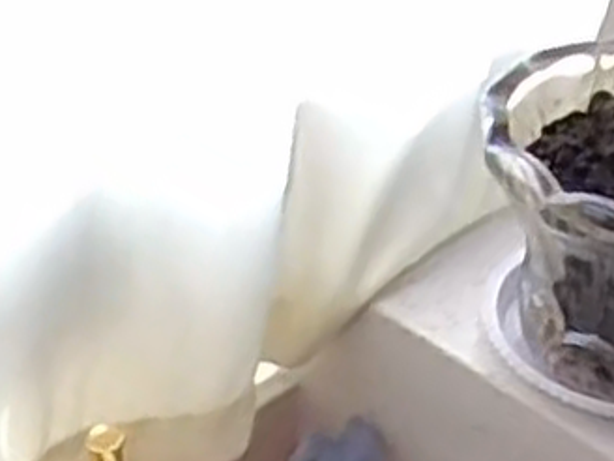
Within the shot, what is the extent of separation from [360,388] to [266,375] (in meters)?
0.053

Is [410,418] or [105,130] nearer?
[105,130]

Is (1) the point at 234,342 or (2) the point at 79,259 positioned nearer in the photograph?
(2) the point at 79,259

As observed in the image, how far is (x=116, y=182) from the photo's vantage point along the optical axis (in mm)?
583

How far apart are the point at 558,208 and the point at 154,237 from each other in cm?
18.6

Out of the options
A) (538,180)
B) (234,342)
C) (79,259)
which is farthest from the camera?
(234,342)

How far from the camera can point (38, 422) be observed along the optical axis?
60.7 cm

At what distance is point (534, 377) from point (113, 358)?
19.7 cm

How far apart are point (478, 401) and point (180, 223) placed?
0.167 m

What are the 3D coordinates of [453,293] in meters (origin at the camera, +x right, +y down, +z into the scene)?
(0.074, 0.032, 0.675)

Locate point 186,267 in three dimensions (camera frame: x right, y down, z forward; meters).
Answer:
(-0.057, 0.017, 0.625)

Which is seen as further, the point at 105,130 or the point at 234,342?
the point at 234,342

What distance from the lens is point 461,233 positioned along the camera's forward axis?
68.3cm

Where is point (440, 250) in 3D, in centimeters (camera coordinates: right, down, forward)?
(6.8, 1.0, 68.3)

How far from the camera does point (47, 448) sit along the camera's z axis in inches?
24.32

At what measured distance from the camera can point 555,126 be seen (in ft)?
2.015

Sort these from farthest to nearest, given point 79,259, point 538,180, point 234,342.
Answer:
1. point 234,342
2. point 79,259
3. point 538,180

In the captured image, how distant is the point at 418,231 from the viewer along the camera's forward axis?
687 mm

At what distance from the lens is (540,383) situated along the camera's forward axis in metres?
0.601

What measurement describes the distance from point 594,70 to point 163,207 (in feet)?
0.691

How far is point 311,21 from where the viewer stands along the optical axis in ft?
3.851

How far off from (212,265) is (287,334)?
0.091 m

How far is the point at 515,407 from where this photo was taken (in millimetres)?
620
